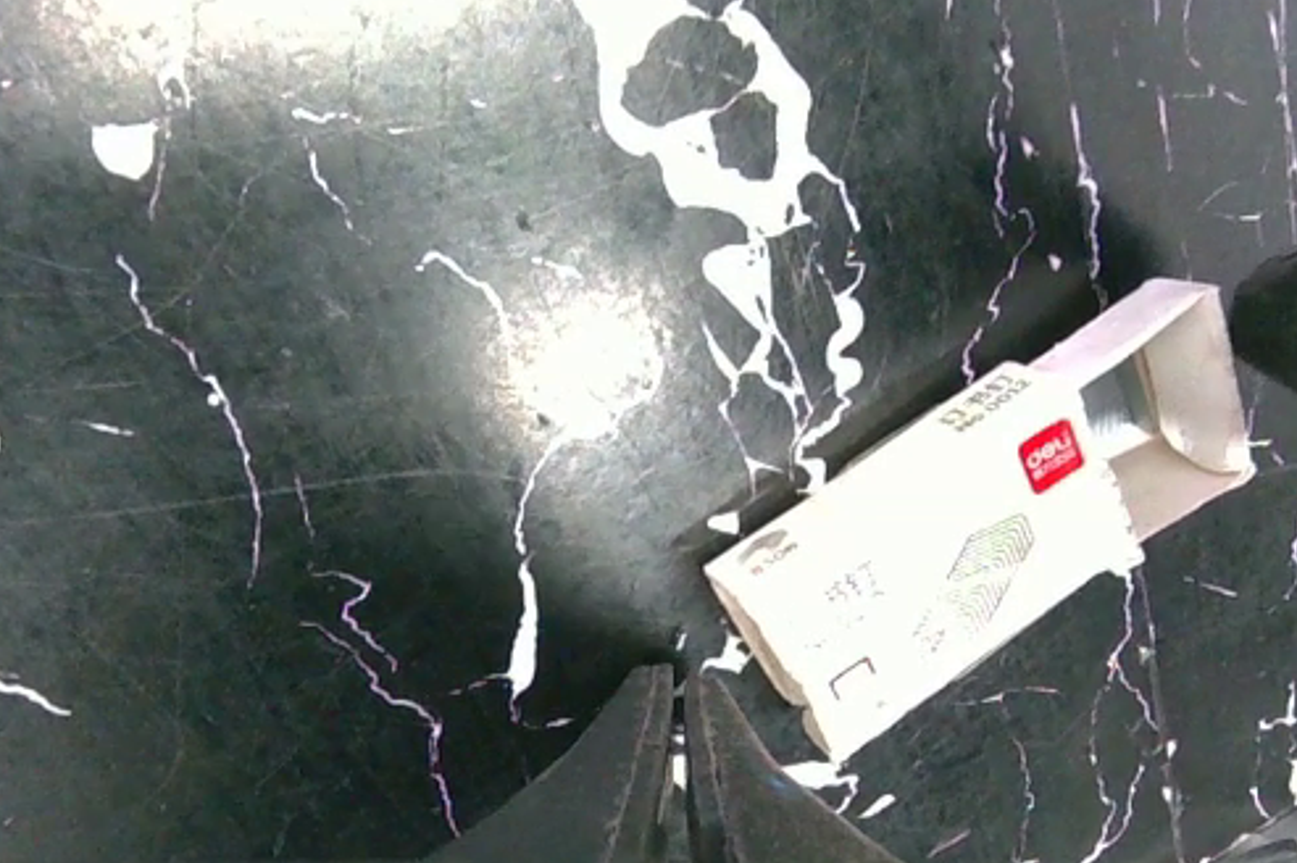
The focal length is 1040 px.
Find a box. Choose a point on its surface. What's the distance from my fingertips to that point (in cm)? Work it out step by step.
Where the fingertips would meet: at (675, 697), depth ≈ 14.9 cm
Box: at (1032, 485), depth ≈ 13.7 cm
Forward = object depth - fingertip depth = 13.7 - 14.9 = -1.2 cm
Right of the fingertips ≈ 4.8 cm
Down from the fingertips ≈ -3.0 cm
Straight-line distance = √(forward² + right² + down²) = √((-1.2)² + 4.8² + (-3.0)²) = 5.8 cm
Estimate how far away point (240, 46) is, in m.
0.10
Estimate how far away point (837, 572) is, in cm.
13.1
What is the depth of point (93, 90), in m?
0.10
